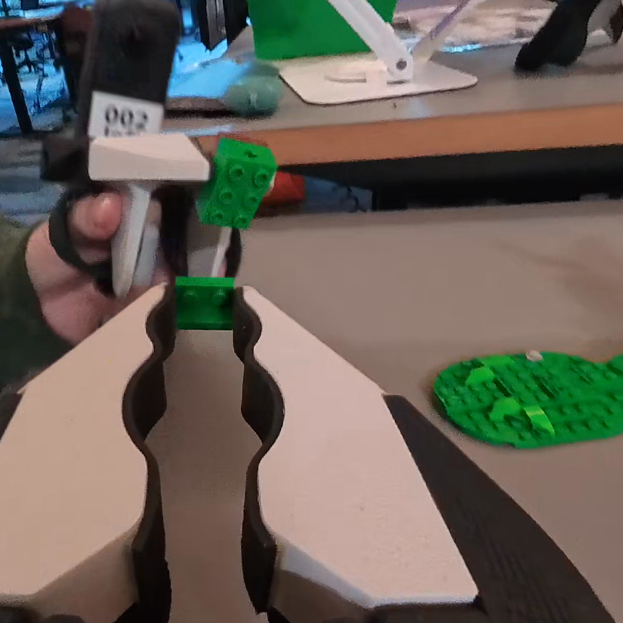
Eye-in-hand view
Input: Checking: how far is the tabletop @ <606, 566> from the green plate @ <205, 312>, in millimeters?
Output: 185 mm
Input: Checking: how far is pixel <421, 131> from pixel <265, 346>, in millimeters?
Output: 417 mm
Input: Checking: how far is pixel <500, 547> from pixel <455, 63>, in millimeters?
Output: 697 mm
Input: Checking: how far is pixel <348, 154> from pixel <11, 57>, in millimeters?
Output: 4220 mm
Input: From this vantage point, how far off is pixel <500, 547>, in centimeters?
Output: 7.4 cm
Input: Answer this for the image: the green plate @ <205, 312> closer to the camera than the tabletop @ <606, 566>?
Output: Yes
